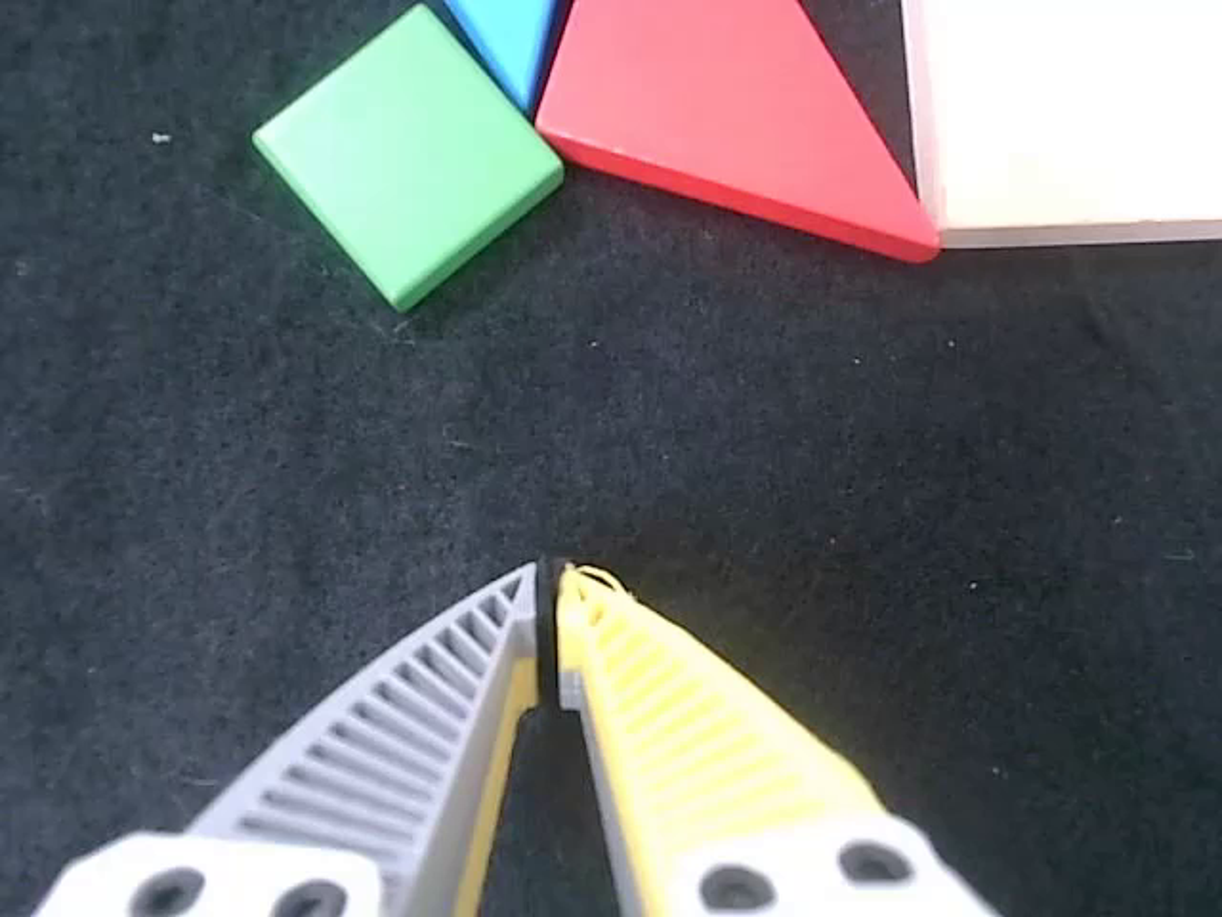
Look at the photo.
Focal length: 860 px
Question: Could you tell me the width of the green square? A rough figure will do. Tell me briefly.
Answer: Edge to edge, the green square spans 3 centimeters.

Question: Straight-line distance, the green square located at 411,153 to the big red triangle located at 737,104? A rough figure will do. Answer in a sentence.
Answer: The big red triangle located at 737,104 lies at a distance from the green square of about 5 centimeters.

Question: What distance separates the green square from the camera? A rough figure will do. Answer in a sentence.
Answer: The z-distance from the camera to the green square is 13 centimeters.

